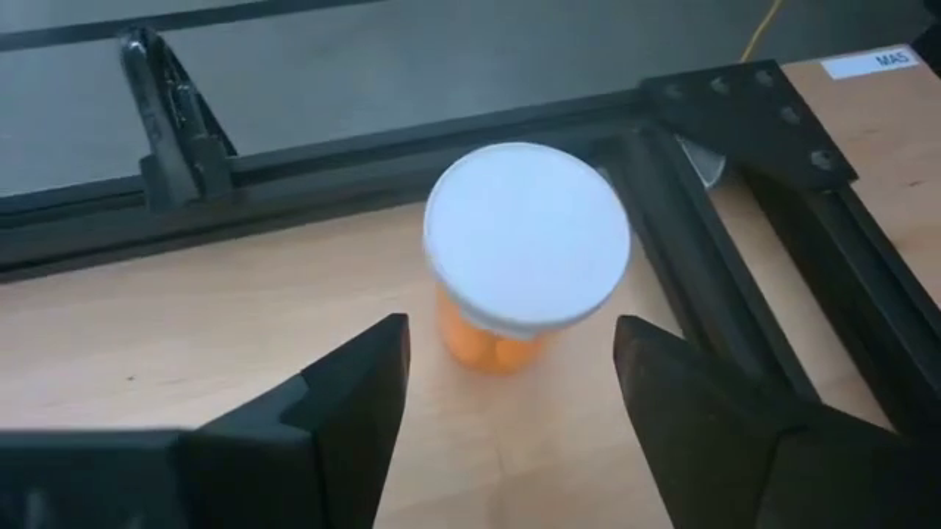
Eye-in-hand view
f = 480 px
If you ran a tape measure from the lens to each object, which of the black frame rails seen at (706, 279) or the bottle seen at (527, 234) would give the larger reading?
the black frame rails

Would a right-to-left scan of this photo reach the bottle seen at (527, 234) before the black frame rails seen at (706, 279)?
no

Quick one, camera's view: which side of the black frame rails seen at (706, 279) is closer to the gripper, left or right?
left

